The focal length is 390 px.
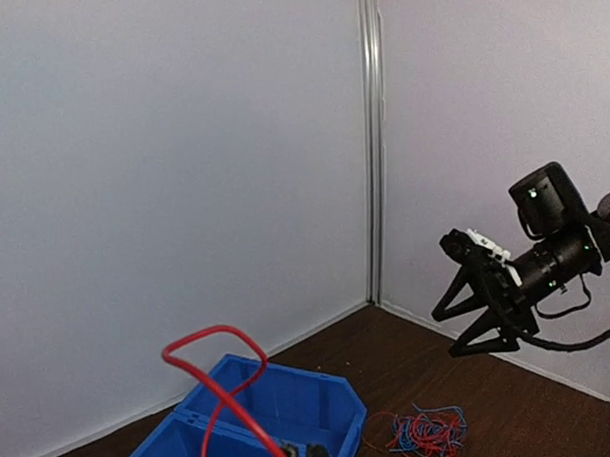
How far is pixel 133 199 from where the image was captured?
0.57m

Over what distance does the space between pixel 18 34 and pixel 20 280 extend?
356 mm

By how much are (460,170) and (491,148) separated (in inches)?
3.43

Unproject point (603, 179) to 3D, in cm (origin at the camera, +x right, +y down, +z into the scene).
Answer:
(52.0, -9.6, 54.8)

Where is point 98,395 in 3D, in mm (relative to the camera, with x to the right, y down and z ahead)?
(-361, 286, 573)

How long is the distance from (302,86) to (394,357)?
1.889ft

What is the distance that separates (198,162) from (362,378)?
0.49 metres

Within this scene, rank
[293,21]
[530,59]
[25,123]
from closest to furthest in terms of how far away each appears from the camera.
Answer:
[25,123], [530,59], [293,21]

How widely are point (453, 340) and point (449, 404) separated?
0.686 feet

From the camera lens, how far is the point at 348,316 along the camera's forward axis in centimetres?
92.2

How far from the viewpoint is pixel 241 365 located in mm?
597

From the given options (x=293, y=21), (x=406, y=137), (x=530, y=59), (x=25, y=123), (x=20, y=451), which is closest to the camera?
(x=25, y=123)

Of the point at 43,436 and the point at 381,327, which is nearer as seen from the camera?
the point at 43,436

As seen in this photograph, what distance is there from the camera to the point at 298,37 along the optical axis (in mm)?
721

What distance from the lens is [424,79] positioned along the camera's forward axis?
0.78 m

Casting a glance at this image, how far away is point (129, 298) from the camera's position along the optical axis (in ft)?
1.95

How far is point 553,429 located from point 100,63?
0.92 meters

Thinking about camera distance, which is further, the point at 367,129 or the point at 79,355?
the point at 367,129

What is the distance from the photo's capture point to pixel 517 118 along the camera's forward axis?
0.65 metres

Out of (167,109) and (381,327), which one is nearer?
(167,109)

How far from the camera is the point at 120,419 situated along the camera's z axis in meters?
0.60

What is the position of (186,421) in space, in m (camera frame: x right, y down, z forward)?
(-0.158, 0.256, 0.462)

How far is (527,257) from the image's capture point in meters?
0.39
